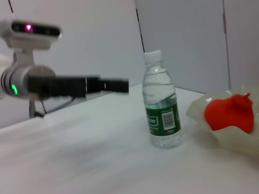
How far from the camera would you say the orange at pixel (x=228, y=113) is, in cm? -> 43.1
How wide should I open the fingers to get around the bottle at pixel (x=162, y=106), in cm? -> 5.7
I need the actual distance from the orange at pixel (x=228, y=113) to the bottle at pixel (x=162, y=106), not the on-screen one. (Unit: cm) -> 11.8
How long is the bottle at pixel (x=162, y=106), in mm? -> 176
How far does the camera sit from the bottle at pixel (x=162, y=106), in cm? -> 42.6
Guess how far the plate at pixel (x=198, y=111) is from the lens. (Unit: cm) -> 47.9
